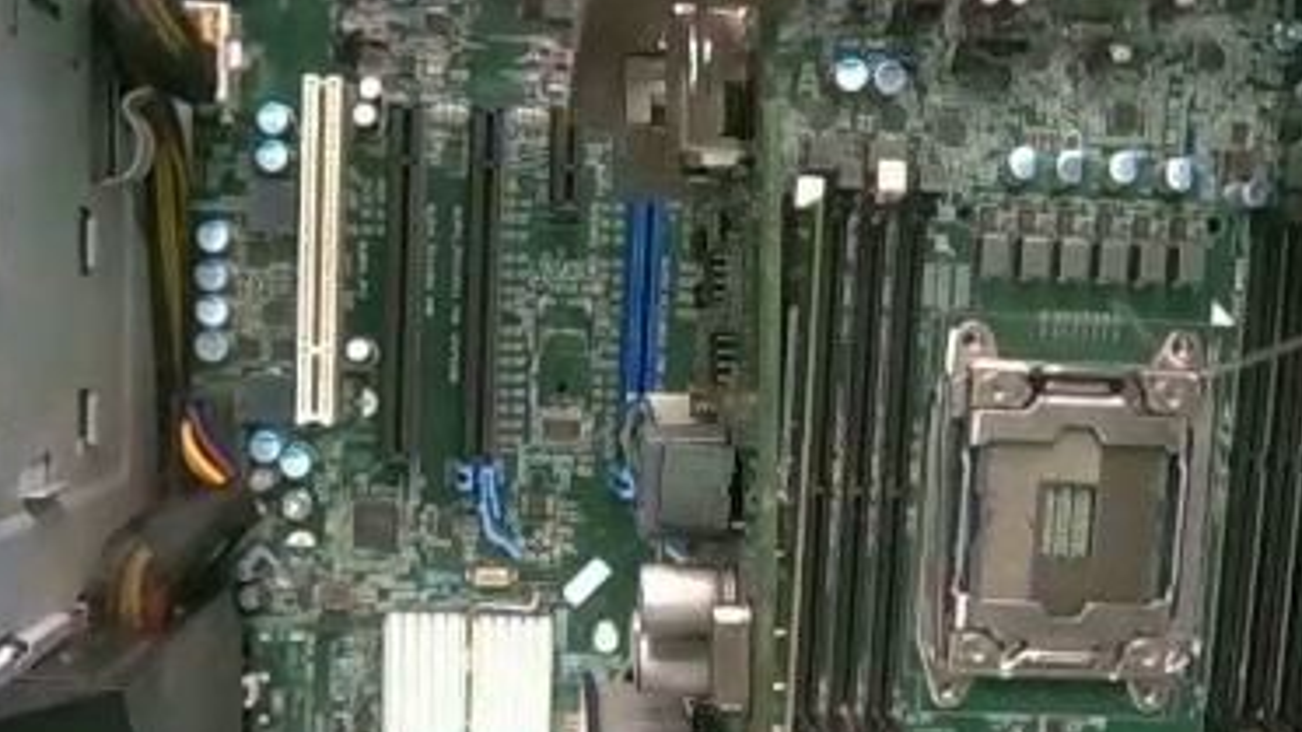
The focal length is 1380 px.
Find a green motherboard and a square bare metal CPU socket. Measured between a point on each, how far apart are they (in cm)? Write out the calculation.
Green motherboard: at (1072, 162), depth: about 35.2 cm
Square bare metal CPU socket: at (1062, 523), depth: about 36.4 cm
Gap in the image plane: about 9.3 cm
Depth gap = 36.4 - 35.2 = 1.2 cm
Straight-line distance = sqrt(gap in the image plane^2 + depth gap^2) = sqrt(9.3^2 + 1.2^2) = 9.4 cm
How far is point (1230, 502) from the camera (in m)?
0.367
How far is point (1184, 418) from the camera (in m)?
0.362
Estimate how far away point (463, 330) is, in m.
0.354
